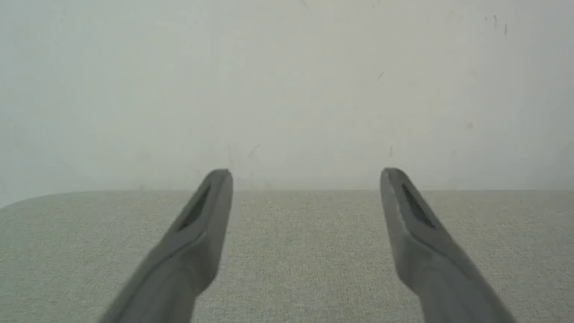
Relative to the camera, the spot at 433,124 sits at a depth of 22.3 in.
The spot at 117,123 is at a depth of 23.5 in.
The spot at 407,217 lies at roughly 3.2 in from the camera.
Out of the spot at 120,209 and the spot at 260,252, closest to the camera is the spot at 260,252.
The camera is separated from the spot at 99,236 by 15.6 in.
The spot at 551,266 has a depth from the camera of 11.7 in.
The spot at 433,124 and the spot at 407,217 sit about 21.0 in from each other.
